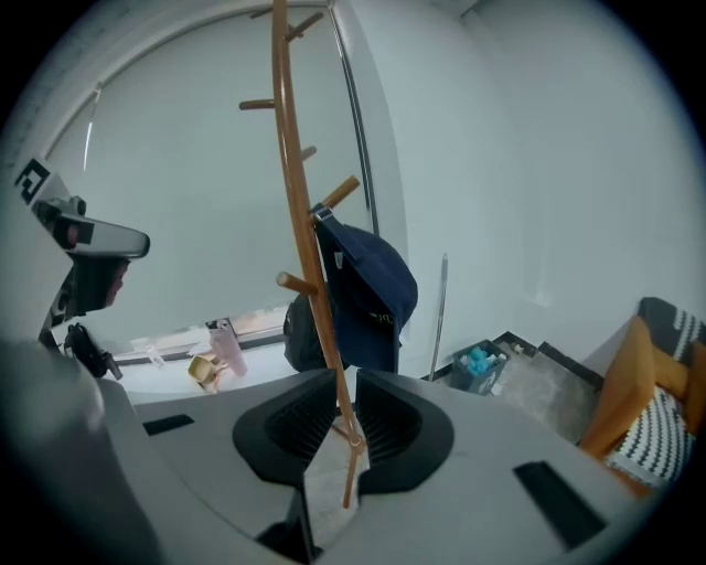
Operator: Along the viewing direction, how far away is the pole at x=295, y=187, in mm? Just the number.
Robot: 209
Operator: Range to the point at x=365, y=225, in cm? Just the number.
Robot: 74.6
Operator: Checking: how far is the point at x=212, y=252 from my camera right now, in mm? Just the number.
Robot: 611
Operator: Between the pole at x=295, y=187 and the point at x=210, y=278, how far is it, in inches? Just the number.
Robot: 29.3
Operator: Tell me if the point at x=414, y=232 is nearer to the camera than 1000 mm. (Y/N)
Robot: Y
